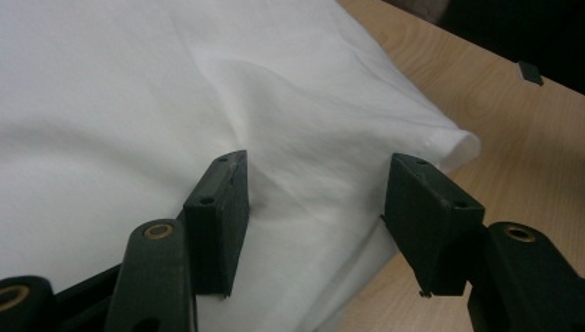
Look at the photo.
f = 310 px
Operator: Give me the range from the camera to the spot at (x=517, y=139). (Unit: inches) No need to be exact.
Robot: approx. 11 inches
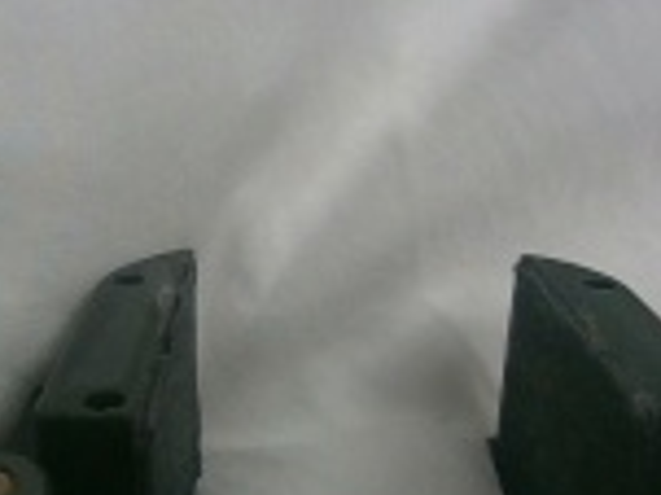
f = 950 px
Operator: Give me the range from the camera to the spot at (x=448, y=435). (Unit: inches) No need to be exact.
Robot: approx. 5 inches
